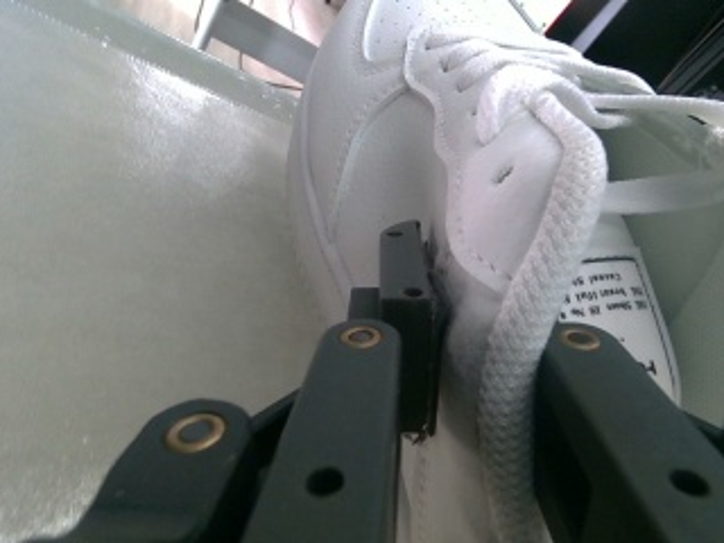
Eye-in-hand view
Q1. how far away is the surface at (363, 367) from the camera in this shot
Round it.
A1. roughly 7 centimeters

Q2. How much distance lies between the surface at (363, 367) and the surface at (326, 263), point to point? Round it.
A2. roughly 8 centimeters

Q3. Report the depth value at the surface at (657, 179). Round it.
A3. roughly 10 centimeters

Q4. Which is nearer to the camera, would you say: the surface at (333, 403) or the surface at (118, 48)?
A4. the surface at (333, 403)

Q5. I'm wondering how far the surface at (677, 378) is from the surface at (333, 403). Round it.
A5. roughly 9 centimeters

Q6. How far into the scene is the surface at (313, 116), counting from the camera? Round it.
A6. roughly 16 centimeters

